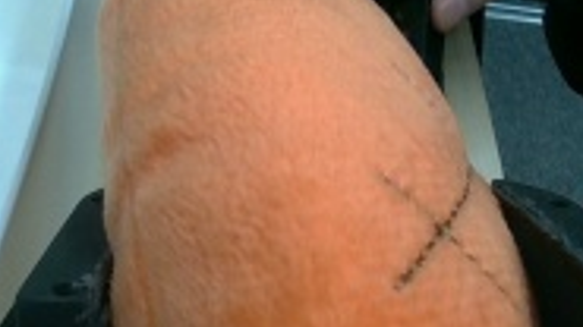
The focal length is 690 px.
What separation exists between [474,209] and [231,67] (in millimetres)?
33

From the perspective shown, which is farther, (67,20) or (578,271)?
(67,20)

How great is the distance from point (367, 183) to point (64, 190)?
9.64 inches

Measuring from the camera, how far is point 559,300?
3.08 inches

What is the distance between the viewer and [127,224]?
3.03 inches

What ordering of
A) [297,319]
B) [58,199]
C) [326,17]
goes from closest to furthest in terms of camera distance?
[297,319] → [326,17] → [58,199]

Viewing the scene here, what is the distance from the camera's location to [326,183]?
0.236ft

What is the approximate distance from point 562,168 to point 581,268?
1246 millimetres

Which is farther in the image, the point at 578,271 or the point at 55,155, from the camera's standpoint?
the point at 55,155

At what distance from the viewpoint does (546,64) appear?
4.554ft

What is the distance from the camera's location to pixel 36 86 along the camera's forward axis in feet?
1.065

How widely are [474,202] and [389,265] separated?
0.059ft

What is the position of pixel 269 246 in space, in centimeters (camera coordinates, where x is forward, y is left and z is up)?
(6.9, 0.2, -0.9)

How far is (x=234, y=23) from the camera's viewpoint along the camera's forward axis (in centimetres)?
8.4

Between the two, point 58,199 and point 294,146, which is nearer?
point 294,146

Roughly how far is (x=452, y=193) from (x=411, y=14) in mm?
220

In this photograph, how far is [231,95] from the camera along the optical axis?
78mm

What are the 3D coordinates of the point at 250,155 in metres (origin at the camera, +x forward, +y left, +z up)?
(0.073, 0.004, 0.001)

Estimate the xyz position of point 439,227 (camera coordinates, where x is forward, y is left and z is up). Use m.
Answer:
(0.075, -0.016, -0.007)

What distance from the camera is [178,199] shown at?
74mm

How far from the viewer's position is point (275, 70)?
7.9cm

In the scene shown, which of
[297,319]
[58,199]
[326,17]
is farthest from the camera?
[58,199]
